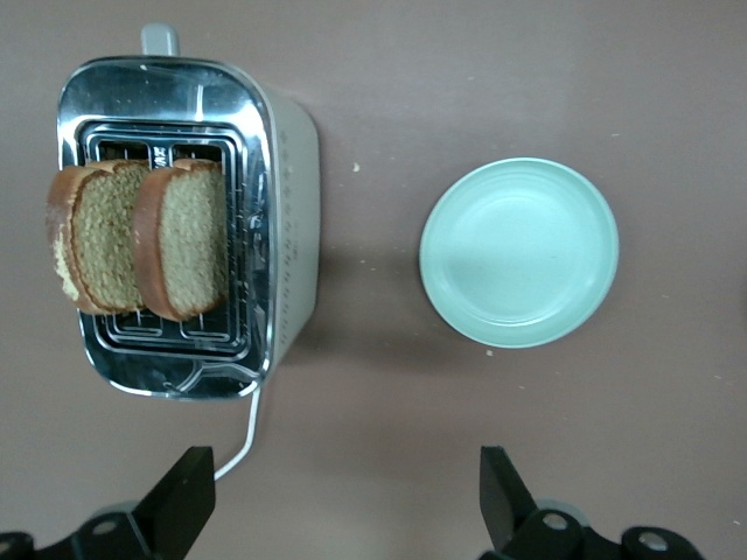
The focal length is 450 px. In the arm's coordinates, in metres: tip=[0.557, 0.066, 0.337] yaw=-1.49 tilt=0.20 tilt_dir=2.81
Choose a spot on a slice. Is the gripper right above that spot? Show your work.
Slice: at (180, 244)
Spot straight below the gripper: (392, 257)
Gap right in the picture: about -0.127 m
Gap up in the picture: about 0.054 m
Picture right, in the arm's axes = (cos(yaw), sin(yaw)) = (cos(-1.49), sin(-1.49)) = (0.081, -0.997)
Picture up, in the arm's axes = (-sin(yaw), cos(yaw)) = (0.997, 0.081)
Move = gap right * picture right + gap up * picture up = -0.127 * (0.081, -0.997) + 0.054 * (0.997, 0.081) = (0.044, 0.131) m
New position = tip + move = (0.557, 0.066) + (0.044, 0.131) = (0.601, 0.197) m
Distance to move = sqrt(0.044^2 + 0.131^2) = 0.138 m
Lined up (within 0.02 m)? 0.138 >= 0.02, so no
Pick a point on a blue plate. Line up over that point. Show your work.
Blue plate: at (519, 245)
Spot straight below the gripper: (392, 257)
Gap right in the picture: about 0.135 m
Gap up in the picture: about 0.013 m
Picture right, in the arm's axes = (cos(yaw), sin(yaw)) = (cos(-1.49), sin(-1.49)) = (0.081, -0.997)
Picture up, in the arm's axes = (-sin(yaw), cos(yaw)) = (0.997, 0.081)
Move = gap right * picture right + gap up * picture up = 0.135 * (0.081, -0.997) + 0.013 * (0.997, 0.081) = (0.024, -0.134) m
New position = tip + move = (0.557, 0.066) + (0.024, -0.134) = (0.581, -0.068) m
Distance to move = sqrt(0.024^2 + (-0.134)^2) = 0.136 m
Lined up already (within 0.02 m)? 0.136 >= 0.02, so no
